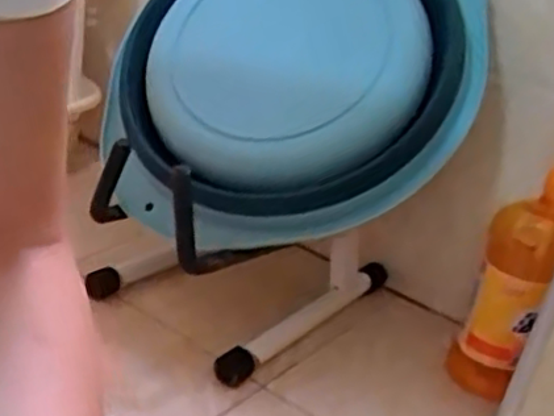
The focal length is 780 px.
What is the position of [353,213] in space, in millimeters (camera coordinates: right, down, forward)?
(67, 6, 709)

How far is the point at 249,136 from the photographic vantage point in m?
0.744

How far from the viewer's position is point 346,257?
912 millimetres

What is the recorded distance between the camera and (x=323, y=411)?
75.2 cm

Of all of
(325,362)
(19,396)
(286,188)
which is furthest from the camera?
(325,362)

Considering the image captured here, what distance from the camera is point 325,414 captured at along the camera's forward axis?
29.48 inches

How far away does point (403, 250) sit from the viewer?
94.9cm

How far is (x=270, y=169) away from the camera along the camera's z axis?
71.9cm

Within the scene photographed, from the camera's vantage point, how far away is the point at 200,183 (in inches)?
28.23

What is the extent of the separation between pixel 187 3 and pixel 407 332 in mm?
435

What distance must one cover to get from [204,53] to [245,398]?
1.134 ft

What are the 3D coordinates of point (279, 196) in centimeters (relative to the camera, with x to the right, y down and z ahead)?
(0.2, -1.0, 71.3)

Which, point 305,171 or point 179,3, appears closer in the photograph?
point 305,171

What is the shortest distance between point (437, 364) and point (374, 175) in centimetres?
25.4

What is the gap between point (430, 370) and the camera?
843mm

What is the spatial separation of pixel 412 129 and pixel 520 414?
0.261m

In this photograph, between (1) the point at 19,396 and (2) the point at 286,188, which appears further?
(2) the point at 286,188

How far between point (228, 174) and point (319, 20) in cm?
18.5

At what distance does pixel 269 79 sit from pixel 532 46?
0.261m

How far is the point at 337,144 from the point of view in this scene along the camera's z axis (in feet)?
2.375

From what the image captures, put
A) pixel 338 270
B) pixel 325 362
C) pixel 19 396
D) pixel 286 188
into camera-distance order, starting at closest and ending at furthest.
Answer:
pixel 19 396 → pixel 286 188 → pixel 325 362 → pixel 338 270

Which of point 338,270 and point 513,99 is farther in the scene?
point 338,270

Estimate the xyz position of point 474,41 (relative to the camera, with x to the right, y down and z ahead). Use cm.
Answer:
(17.7, -15.0, 75.0)
